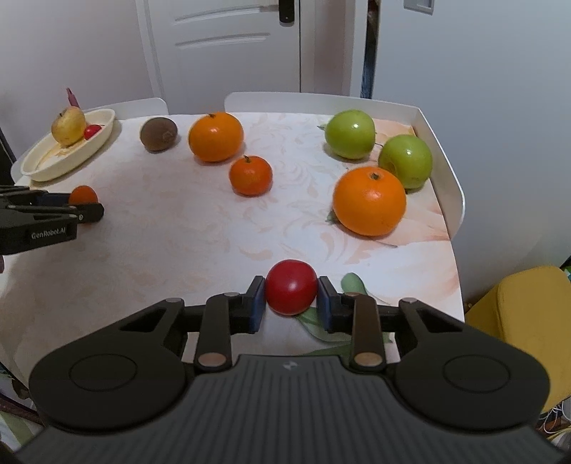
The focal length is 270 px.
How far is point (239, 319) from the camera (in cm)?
9.4
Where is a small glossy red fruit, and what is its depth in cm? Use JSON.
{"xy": [292, 281], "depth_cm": 13.0}
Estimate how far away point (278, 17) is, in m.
0.896
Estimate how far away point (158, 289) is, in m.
0.171
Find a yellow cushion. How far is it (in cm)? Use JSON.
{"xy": [502, 314], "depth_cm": 45.1}
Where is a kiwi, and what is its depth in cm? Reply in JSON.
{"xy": [159, 132], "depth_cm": 29.2}
